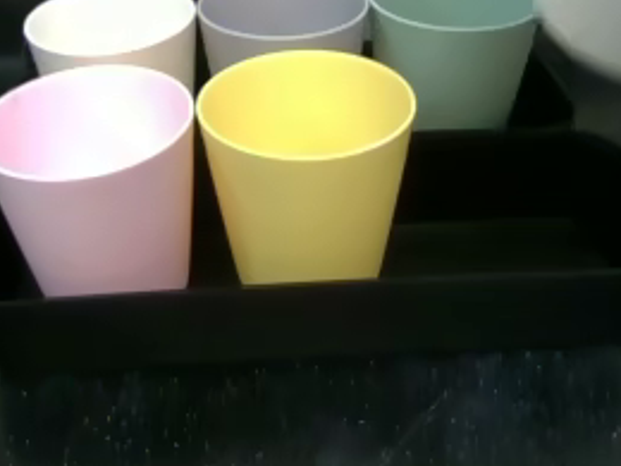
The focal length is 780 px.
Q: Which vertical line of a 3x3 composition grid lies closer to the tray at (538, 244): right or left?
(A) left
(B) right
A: (B)
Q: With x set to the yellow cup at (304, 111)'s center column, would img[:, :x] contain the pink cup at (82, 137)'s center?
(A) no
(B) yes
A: (B)
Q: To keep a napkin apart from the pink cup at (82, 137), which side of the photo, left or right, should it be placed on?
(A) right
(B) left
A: (A)
